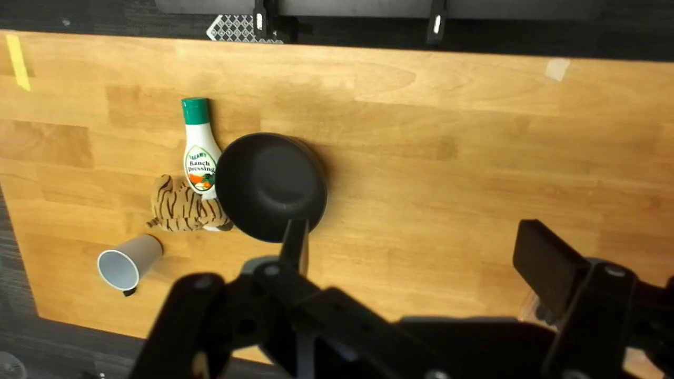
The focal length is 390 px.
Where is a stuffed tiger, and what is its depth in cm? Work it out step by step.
Pixel: (183, 212)
Opposite edges: (150, 199), (223, 212)
Apparent span = sqrt((223 - 150)^2 + (212 - 199)^2) = 74 px
Actual span ≈ 11.1 cm
Distance from the camera = focal length * actual span / apparent span = 390 * 11.1 / 74 = 58.5 cm
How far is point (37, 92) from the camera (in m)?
0.665
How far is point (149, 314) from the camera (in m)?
0.795
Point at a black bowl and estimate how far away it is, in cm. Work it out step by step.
Pixel: (270, 177)
Opposite edges: (221, 204), (320, 166)
Apparent span = sqrt((320 - 221)^2 + (204 - 166)^2) = 106 px
Actual span ≈ 16.3 cm
Distance from the camera = focal length * actual span / apparent span = 390 * 16.3 / 106 = 60.0 cm
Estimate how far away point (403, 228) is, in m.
0.608
